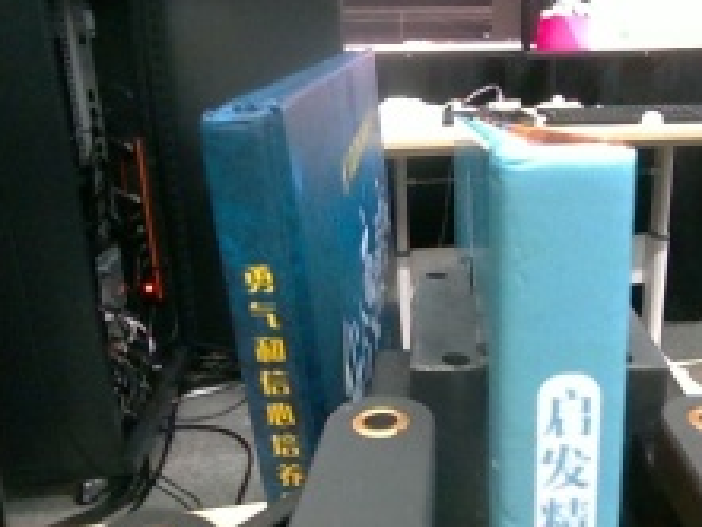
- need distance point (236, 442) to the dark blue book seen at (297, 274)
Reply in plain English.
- roughly 173.6 cm
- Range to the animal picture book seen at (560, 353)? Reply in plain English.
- That's 6.2 cm.
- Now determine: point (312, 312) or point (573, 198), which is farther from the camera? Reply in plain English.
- Point (312, 312) is the farther one.
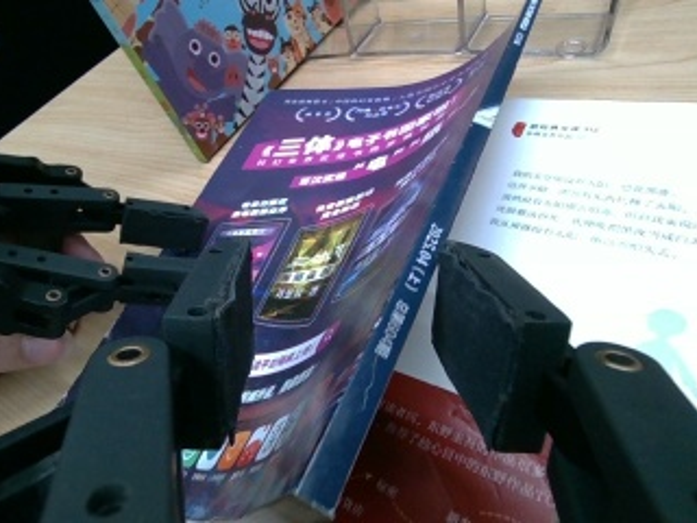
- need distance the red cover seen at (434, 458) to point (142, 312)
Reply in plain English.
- roughly 15.2 cm
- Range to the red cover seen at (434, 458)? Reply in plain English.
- That's 12.0 cm.
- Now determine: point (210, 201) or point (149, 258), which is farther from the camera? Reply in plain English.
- Point (210, 201) is the farther one.
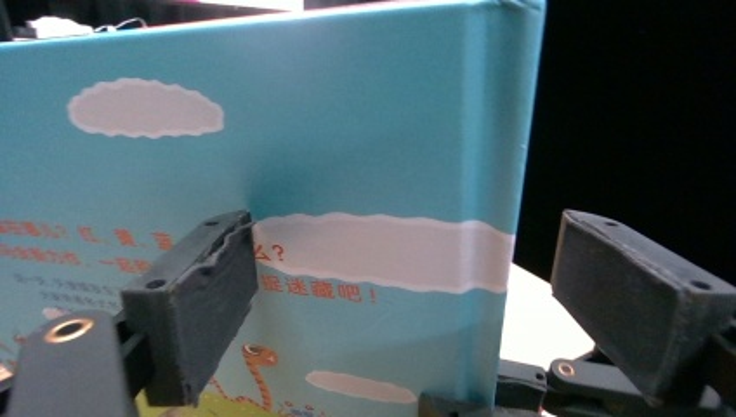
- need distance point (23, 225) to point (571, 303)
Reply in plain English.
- roughly 18.9 cm
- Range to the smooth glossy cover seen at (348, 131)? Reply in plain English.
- That's 9.1 cm.
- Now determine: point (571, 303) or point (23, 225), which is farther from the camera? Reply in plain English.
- Point (23, 225) is the farther one.
